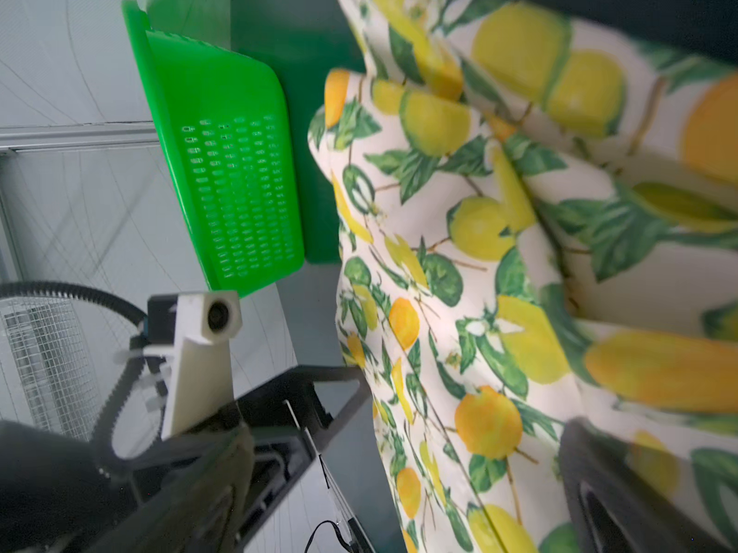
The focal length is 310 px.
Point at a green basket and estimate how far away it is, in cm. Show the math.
Position in the image: (215, 97)
Opposite edges: (164, 153), (287, 116)
Span in pixels = √((287 - 164)² + (153 - 116)²) = 128 px
True span ≈ 10.3 cm
Depth = focal length · true span / span in pixels = 310 · 10.3 / 128 = 24.9 cm
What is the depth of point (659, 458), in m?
0.07
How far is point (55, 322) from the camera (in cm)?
54.4
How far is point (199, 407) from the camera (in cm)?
20.1
